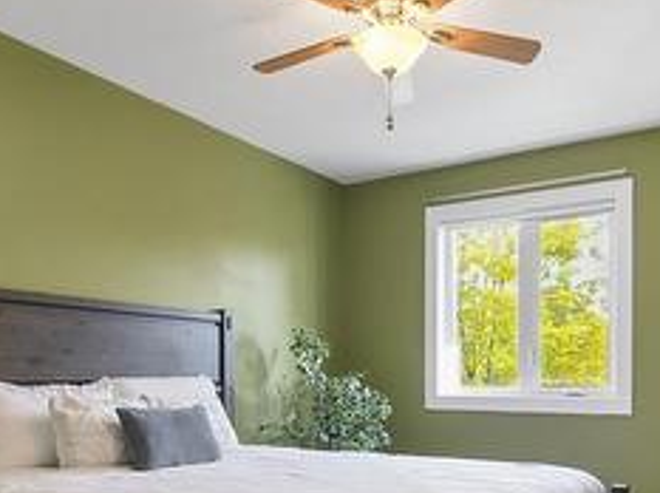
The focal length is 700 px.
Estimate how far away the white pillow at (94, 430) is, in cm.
278.7
